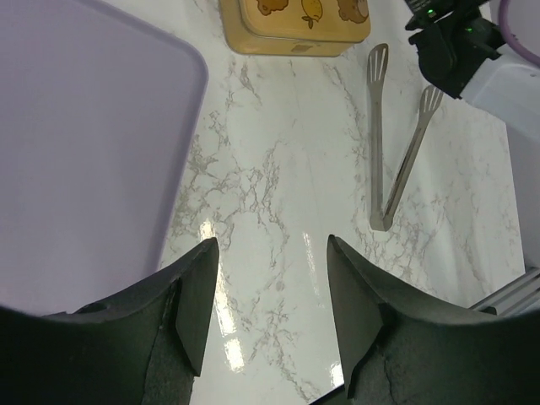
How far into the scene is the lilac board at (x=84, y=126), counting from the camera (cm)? 31.7 cm
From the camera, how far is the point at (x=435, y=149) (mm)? 576 mm
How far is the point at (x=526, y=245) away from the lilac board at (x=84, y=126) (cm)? 89.0 cm
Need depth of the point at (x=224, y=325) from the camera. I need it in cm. 38.3 cm
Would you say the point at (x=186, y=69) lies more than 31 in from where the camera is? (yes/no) no
